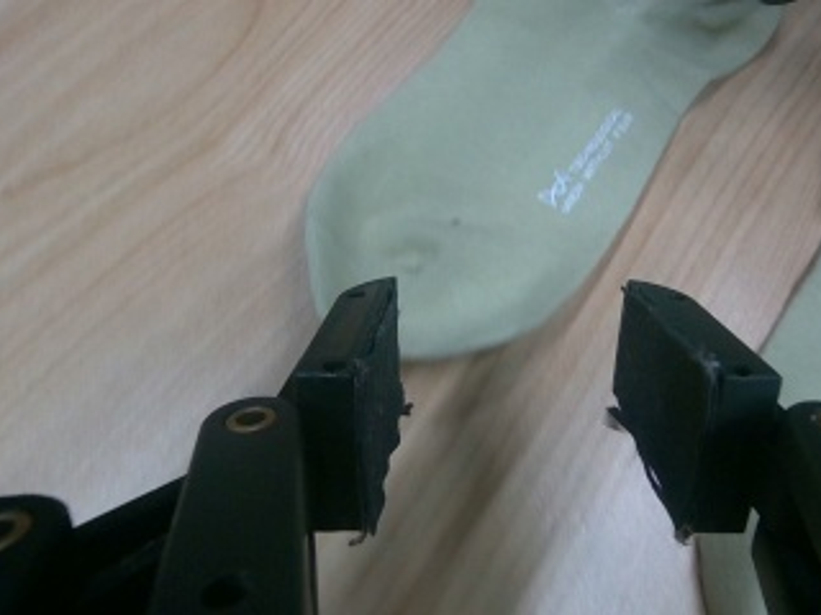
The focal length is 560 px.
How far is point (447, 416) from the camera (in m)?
0.138
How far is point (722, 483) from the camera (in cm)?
7.4
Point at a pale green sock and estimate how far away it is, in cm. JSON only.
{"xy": [473, 198], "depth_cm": 16.2}
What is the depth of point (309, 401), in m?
0.072
